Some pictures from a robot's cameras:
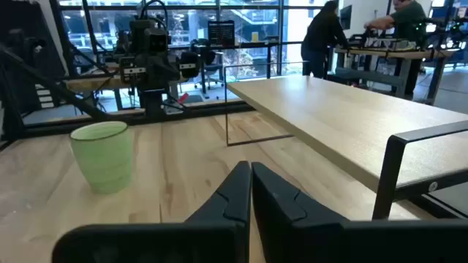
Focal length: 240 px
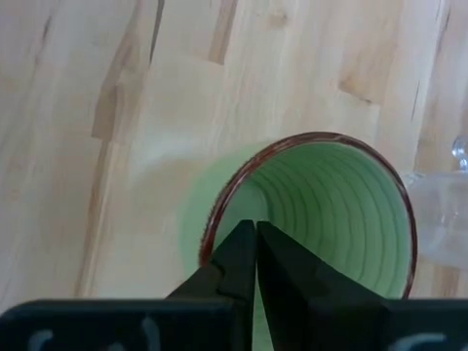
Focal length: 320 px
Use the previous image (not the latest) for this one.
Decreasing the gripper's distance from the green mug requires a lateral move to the left.
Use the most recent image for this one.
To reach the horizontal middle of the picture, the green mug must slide left.
